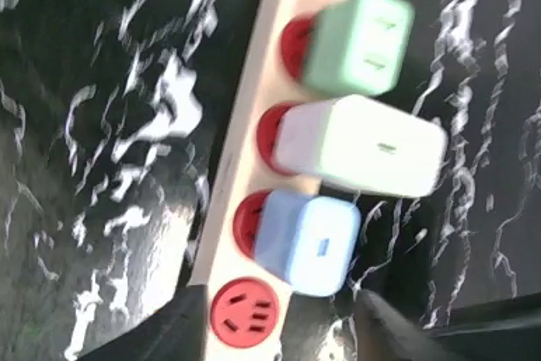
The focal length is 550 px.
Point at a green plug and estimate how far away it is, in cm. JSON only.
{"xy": [358, 40], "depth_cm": 22.9}
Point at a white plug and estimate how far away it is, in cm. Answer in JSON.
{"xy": [362, 145], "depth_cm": 22.2}
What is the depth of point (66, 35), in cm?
25.3
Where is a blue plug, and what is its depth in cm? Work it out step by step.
Position in the image: (310, 242)
Endpoints: (293, 289), (316, 195)
Size in pixels = sqrt((316 - 293)^2 + (289 - 195)^2) = 97 px
Physical size ≈ 4.2 cm
Distance from the camera = focal length * physical size / size in pixels = 550 * 4.2 / 97 = 23.8 cm
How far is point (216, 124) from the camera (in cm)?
28.8
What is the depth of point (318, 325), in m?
0.329
